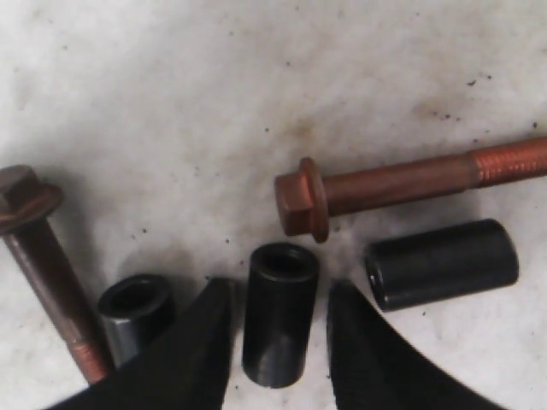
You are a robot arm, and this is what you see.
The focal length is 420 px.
In real life, the black sleeve at (279,320) is about 3.9 cm long.
Width-wise, the black sleeve at (279,320) comes in at 1.8 cm.
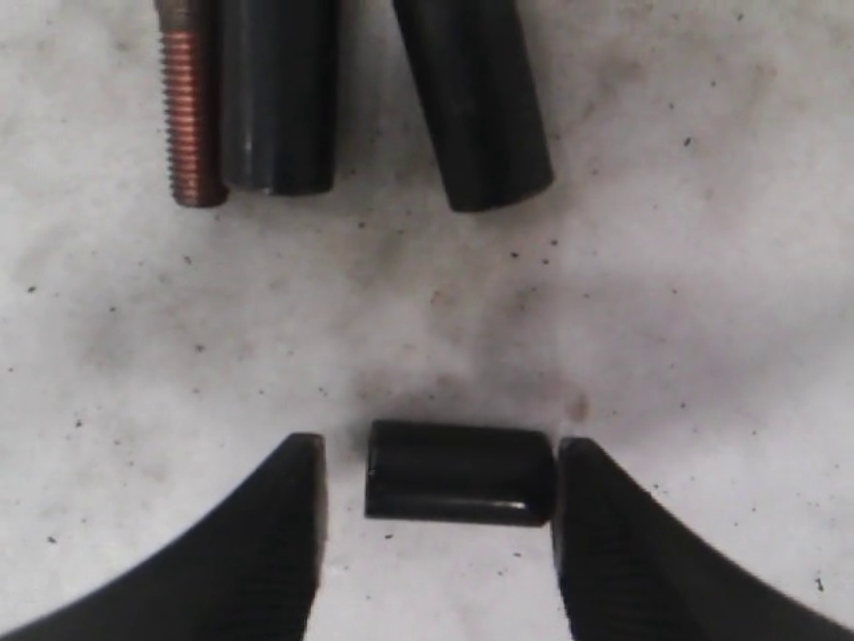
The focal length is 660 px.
In real life, the short black sleeve at (461,472) is about 3.5 cm long.
Width-wise, the short black sleeve at (461,472) comes in at 1.8 cm.
